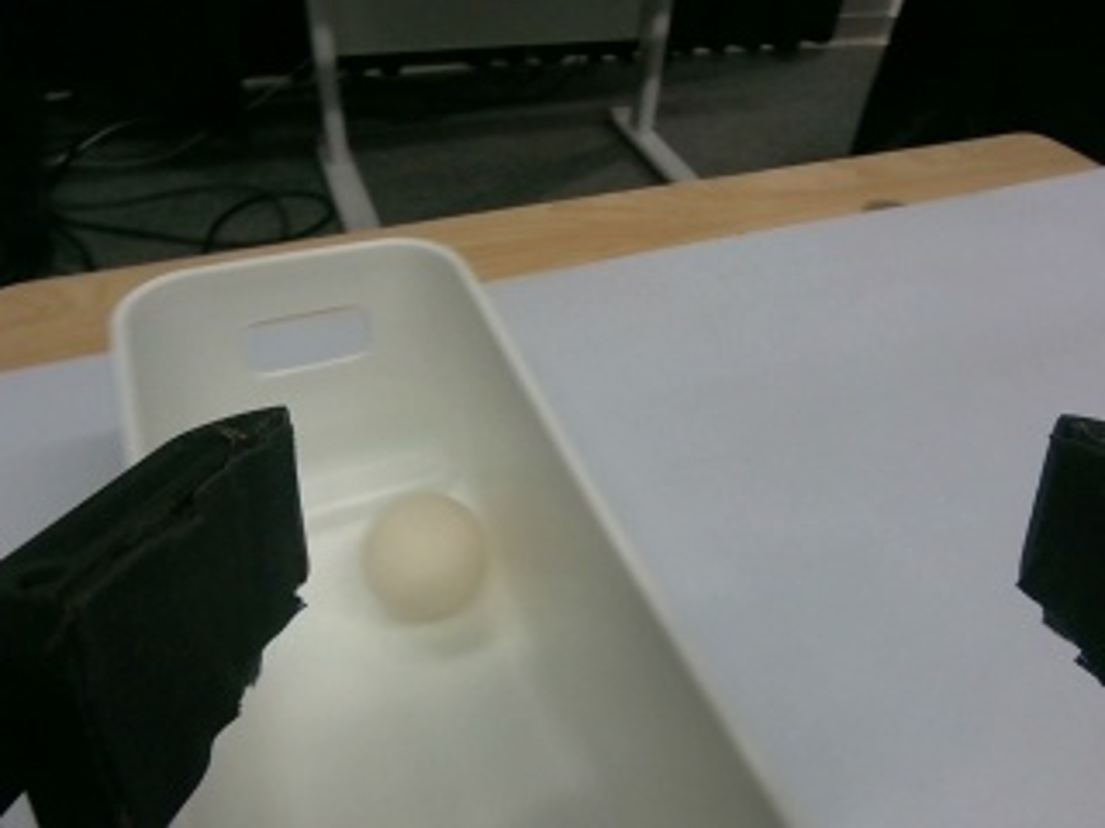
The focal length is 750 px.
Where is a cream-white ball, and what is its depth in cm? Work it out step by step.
Location: (423, 560)
Edges: (424, 495), (424, 619)
Size in the image = 619 - 495 = 124 px
Real size ~ 4.1 cm
Distance from the camera = focal length * real size / size in the image = 750 * 4.1 / 124 = 24.8 cm
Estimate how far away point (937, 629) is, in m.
0.269
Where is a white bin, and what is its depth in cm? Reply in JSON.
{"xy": [509, 715], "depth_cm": 23.2}
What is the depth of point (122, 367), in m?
0.190
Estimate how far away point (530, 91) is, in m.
2.125
